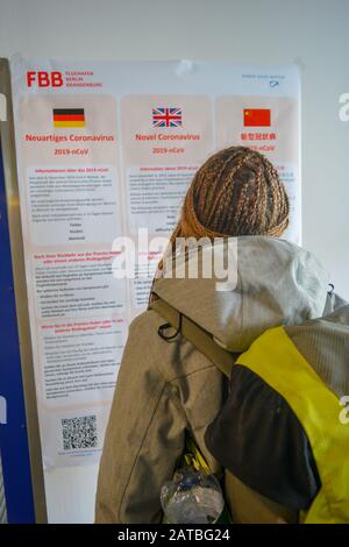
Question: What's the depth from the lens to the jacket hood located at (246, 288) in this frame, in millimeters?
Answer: 656 millimeters

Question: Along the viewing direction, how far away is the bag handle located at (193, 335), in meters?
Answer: 0.737 meters

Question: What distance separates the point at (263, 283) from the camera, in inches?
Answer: 25.8 inches

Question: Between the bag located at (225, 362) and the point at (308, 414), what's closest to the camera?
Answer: the point at (308, 414)

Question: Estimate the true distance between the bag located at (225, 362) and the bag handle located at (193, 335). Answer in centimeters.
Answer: 7.7 centimeters

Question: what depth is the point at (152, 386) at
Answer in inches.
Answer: 31.1 inches

